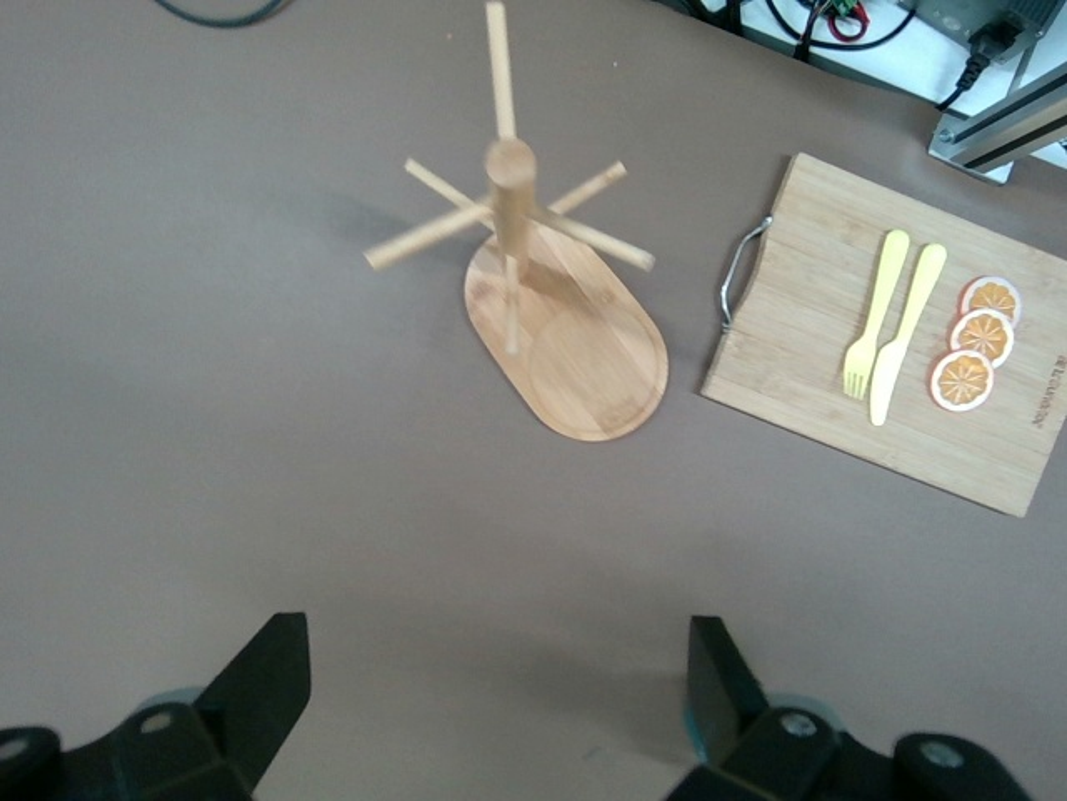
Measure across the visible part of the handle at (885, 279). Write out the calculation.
True size ≈ 9.8 cm
Opposite edges: (871, 333), (900, 230)
Apparent size = √((900 - 871)² + (333 - 230)²) = 107 px
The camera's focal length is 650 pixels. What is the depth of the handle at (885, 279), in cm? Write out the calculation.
Depth = focal length × true size / apparent size = 650 × 9.8 / 107 = 59.5 cm
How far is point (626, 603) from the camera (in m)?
0.615
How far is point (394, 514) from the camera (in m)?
0.606
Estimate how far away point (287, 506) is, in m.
0.603
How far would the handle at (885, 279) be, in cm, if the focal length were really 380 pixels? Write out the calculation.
Depth = focal length × true size / apparent size = 380 × 9.8 / 107 = 34.8 cm
